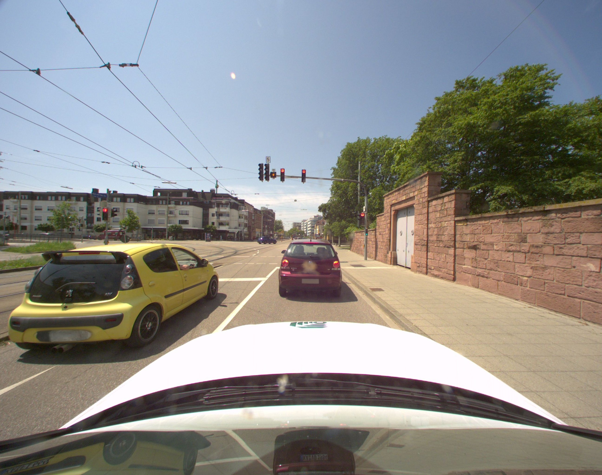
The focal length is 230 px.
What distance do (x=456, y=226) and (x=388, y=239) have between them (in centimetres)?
550

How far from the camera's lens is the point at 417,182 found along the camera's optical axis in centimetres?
921

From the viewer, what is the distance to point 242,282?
24.4 feet

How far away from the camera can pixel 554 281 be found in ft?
13.6

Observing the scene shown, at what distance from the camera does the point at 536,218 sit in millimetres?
4488

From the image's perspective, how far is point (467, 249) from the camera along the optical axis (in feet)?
21.2

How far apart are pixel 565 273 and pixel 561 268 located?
0.36 feet

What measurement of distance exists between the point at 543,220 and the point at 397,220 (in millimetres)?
7708

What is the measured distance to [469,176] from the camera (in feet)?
43.8

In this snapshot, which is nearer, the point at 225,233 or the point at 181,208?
the point at 181,208

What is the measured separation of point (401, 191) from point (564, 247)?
724cm

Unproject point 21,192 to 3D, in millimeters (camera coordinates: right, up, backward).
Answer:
(-70311, 10634, -55858)

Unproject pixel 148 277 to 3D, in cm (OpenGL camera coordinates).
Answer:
(-232, -61, -333)

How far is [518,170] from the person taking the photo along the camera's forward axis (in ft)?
41.9

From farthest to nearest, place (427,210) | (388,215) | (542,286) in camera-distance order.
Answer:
(388,215)
(427,210)
(542,286)

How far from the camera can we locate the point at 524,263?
477cm

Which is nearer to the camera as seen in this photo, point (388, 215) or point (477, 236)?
point (477, 236)

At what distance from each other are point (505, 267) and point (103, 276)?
763 cm

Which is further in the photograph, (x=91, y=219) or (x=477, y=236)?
(x=91, y=219)

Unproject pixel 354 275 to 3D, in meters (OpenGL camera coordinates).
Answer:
(1.88, -1.48, -8.58)

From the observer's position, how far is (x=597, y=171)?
37.1ft

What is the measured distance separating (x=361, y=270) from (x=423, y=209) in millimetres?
3485

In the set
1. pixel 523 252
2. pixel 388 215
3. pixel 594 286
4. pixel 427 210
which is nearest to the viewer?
pixel 594 286
